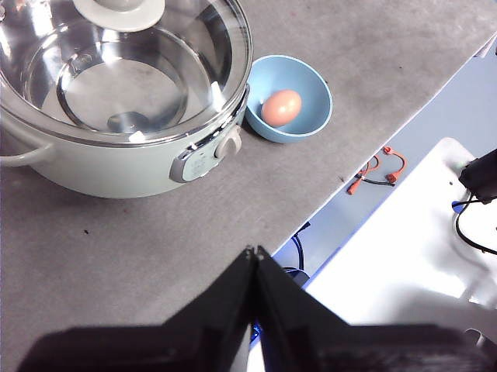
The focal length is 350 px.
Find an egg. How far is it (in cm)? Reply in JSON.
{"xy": [282, 108], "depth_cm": 45.0}
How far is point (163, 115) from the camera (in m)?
0.42
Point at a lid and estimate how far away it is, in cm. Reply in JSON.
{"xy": [83, 81], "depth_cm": 39.7}
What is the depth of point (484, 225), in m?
0.50
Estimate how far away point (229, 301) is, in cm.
8.9
